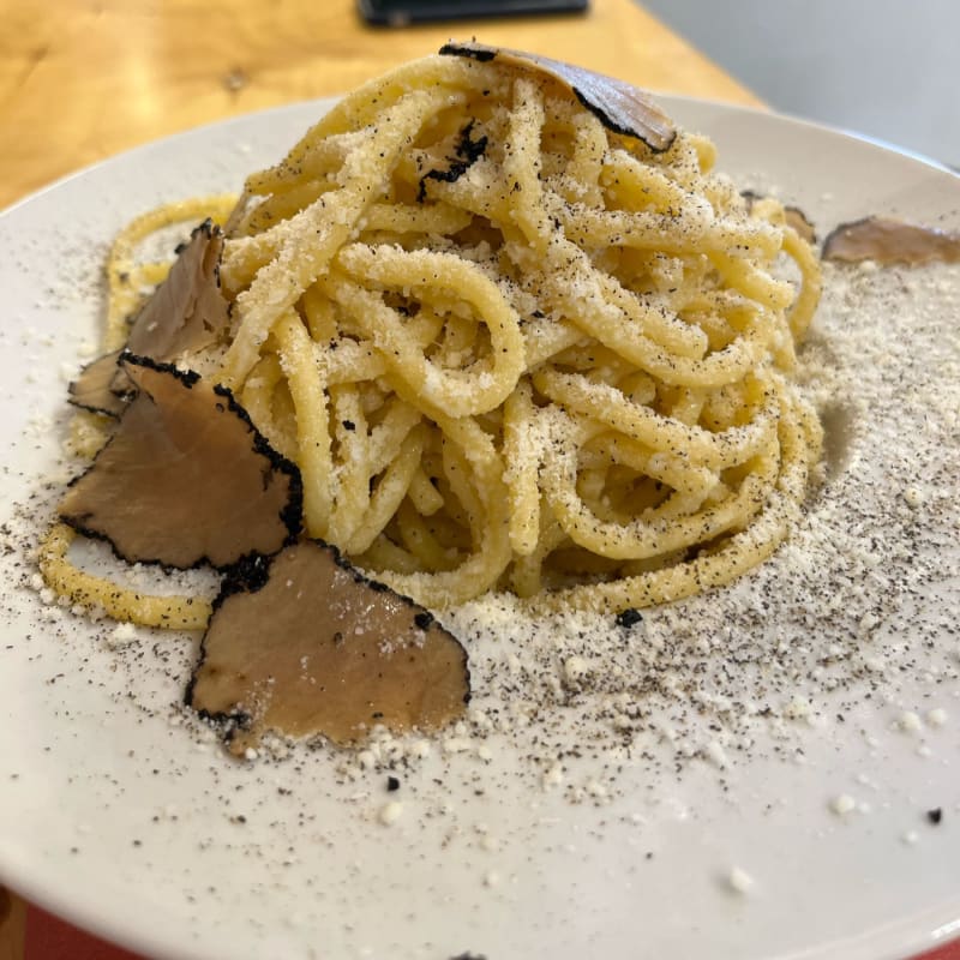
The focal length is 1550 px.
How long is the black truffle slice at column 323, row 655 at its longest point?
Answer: 40 millimeters
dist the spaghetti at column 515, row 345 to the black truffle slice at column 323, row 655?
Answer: 61 millimeters
